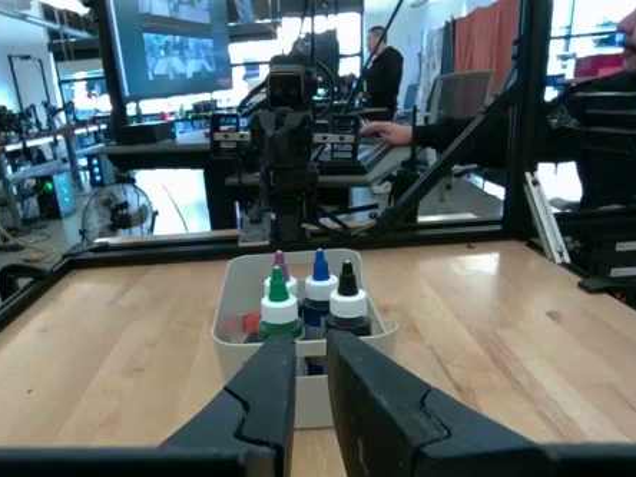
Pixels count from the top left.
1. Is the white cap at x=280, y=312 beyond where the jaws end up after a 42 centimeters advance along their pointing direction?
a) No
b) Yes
a) No
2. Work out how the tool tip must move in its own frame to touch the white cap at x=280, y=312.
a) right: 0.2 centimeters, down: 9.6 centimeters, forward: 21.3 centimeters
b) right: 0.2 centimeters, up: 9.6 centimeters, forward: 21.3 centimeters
a) right: 0.2 centimeters, down: 9.6 centimeters, forward: 21.3 centimeters
